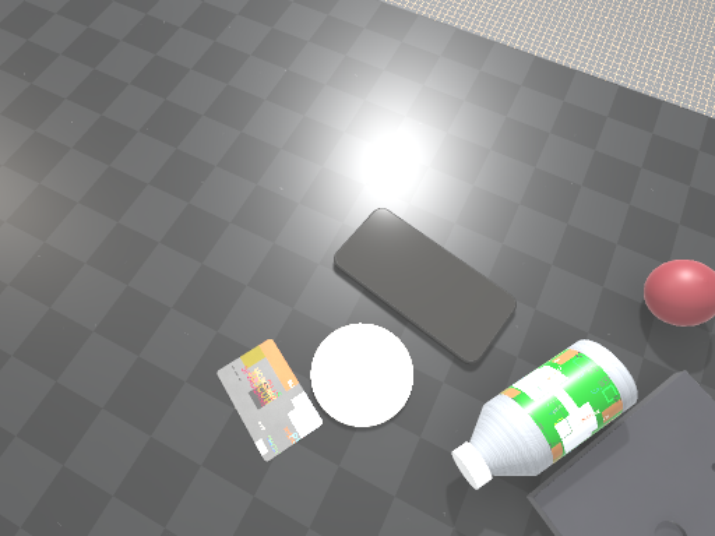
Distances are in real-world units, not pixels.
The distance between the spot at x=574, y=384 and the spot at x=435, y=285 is 5.5 inches.
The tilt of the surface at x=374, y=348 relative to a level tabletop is 0°.
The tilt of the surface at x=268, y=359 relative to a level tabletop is 0°.
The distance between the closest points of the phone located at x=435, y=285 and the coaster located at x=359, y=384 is 0.7 inches.
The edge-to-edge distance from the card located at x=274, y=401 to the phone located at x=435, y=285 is 3.4 inches.
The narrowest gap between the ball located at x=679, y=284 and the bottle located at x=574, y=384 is 3.0 inches.
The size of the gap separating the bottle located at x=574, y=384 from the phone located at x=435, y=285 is 1.4 inches.
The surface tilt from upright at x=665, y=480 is 90°.
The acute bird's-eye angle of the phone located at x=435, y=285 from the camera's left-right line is 39°.
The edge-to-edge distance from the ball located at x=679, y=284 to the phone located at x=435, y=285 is 4.2 inches.
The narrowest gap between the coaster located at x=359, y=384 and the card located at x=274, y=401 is 0.2 inches.
